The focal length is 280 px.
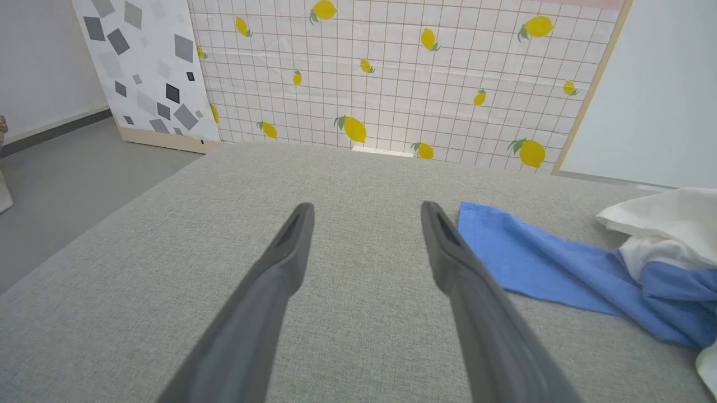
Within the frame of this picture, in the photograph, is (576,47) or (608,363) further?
(576,47)

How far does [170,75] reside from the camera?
3.325 feet

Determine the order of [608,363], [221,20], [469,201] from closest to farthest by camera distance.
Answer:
[608,363], [469,201], [221,20]

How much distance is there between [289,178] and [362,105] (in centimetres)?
62.4

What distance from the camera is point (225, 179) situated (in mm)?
369

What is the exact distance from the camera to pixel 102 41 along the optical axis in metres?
0.99

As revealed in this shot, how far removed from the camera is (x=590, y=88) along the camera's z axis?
0.74 meters

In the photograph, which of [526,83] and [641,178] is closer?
[526,83]

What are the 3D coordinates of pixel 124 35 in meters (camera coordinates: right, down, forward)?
(-0.847, -0.571, 0.963)

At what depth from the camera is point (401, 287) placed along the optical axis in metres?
0.23

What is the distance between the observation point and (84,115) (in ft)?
4.52

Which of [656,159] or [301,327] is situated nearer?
[301,327]

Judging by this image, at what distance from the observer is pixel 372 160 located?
42.9 cm

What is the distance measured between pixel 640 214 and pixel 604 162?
3.303 feet

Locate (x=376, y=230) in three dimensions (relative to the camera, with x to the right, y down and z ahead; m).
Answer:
(0.021, 0.040, 0.281)

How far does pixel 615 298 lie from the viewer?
204mm

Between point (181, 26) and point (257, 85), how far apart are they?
1.014 ft

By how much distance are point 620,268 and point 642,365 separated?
0.09 metres

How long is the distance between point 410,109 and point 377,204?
0.65 m

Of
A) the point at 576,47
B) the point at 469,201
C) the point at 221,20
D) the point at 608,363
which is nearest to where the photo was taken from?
the point at 608,363

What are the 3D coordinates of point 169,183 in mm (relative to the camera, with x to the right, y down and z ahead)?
(-254, -10, 369)

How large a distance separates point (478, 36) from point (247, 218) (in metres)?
0.79

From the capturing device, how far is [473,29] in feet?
2.43
